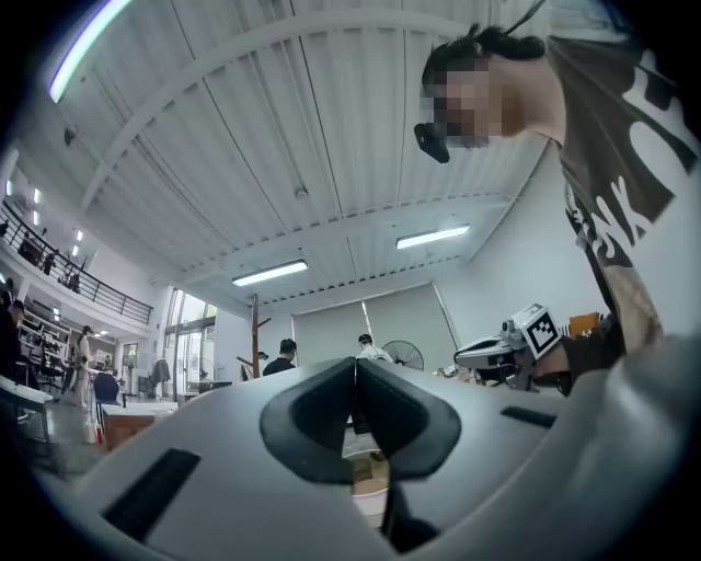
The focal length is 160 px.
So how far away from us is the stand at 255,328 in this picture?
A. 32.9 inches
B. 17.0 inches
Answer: A. 32.9 inches
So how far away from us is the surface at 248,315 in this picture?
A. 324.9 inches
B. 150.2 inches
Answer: B. 150.2 inches
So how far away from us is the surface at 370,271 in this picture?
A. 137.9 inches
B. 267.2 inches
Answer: A. 137.9 inches
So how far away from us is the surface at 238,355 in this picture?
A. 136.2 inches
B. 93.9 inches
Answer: A. 136.2 inches
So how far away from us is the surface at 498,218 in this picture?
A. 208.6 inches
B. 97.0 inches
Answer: B. 97.0 inches
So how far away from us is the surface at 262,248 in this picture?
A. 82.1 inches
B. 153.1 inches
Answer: A. 82.1 inches
